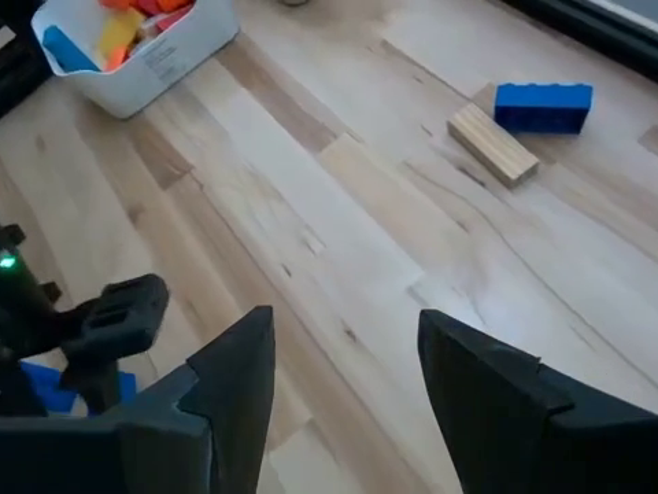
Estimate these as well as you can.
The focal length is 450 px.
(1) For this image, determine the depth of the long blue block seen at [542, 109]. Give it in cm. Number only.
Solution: 32.2
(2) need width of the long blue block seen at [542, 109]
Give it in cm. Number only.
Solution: 3.5
